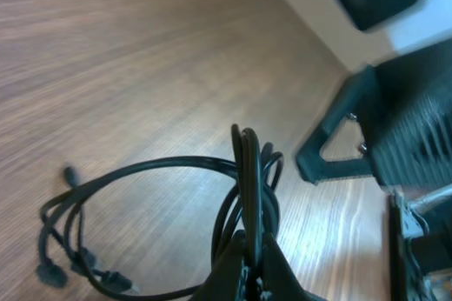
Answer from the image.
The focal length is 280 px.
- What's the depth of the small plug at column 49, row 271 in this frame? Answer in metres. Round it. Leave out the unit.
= 0.19
